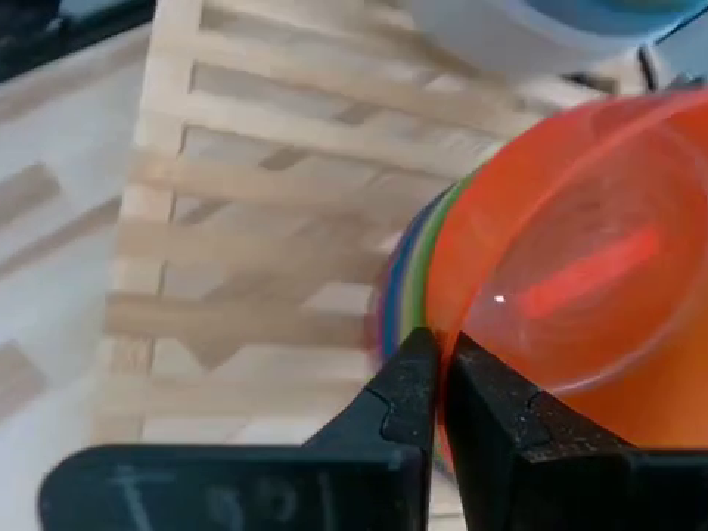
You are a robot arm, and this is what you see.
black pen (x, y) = No black pen in view
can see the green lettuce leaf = False
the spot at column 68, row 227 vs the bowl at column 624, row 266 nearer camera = bowl at column 624, row 266
